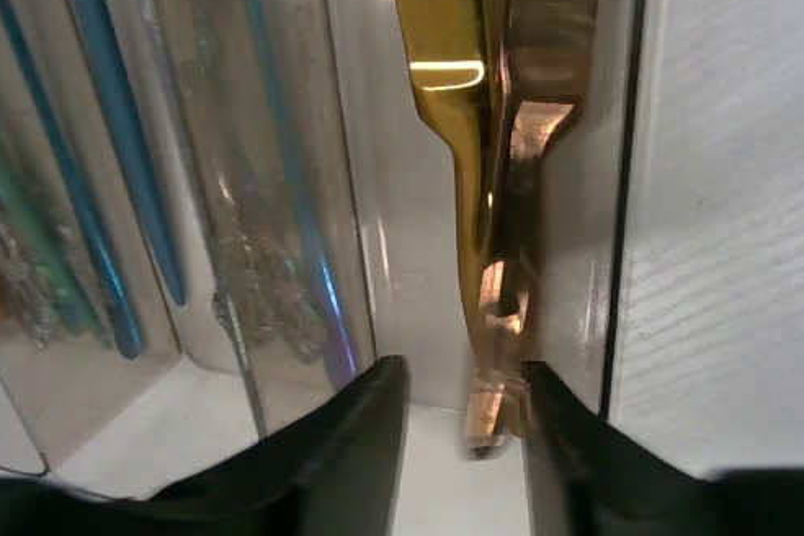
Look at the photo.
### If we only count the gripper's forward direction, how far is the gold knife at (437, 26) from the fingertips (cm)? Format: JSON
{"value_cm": 4.0}

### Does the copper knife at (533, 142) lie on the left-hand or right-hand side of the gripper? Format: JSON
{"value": "right"}

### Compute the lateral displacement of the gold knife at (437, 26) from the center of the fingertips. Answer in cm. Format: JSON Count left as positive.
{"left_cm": 0.5}

